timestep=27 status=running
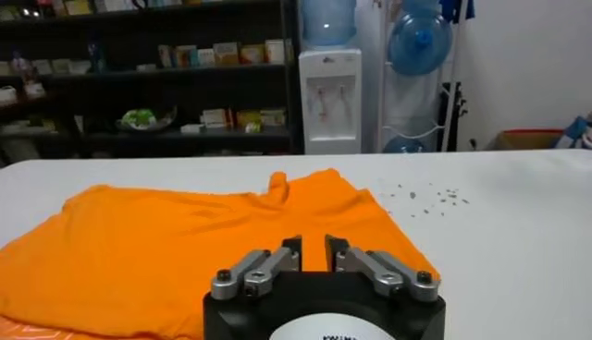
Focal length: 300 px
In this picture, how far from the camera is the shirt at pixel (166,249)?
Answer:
37.6 cm
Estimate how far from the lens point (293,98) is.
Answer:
169.0 cm
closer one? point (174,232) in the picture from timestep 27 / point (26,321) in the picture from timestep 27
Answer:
Point (26,321) in the picture from timestep 27
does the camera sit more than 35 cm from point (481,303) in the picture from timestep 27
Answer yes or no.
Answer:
No
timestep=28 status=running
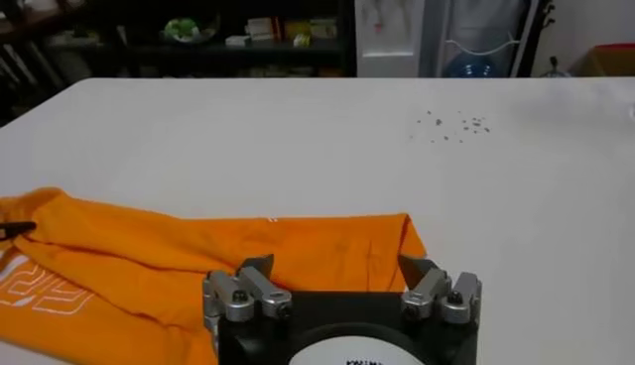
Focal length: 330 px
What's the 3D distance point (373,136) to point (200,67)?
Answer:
203.3 cm
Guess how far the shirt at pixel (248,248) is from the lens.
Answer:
35.7 cm
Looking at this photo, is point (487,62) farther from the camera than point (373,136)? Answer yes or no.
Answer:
Yes
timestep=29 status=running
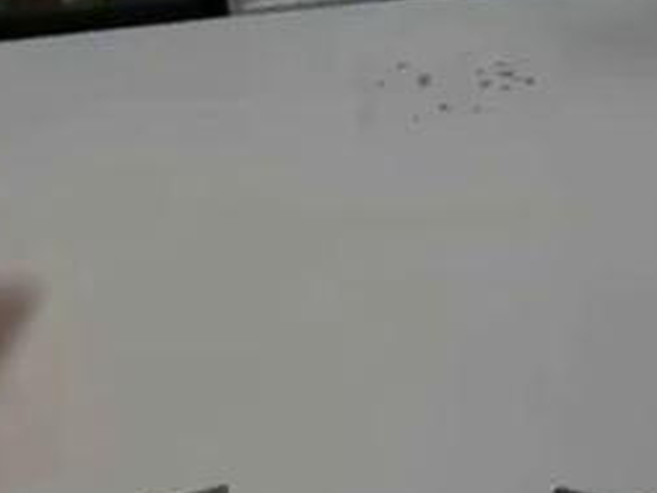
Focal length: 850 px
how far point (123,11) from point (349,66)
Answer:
128.1 cm
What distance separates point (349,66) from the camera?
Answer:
61.1 cm
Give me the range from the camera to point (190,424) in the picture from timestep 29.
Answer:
34.7 cm
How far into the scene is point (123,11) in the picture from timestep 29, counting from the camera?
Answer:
176.7 cm
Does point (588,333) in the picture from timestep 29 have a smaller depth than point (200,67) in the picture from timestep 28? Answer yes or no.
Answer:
Yes
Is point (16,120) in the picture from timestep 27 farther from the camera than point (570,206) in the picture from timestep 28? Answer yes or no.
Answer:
Yes
